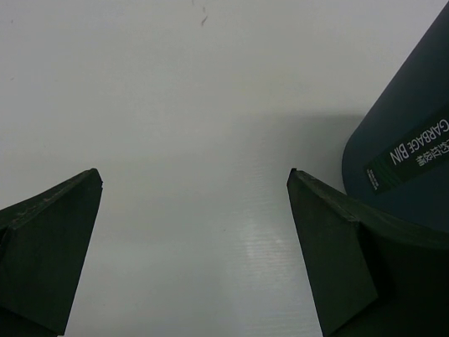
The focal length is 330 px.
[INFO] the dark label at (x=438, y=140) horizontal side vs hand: right
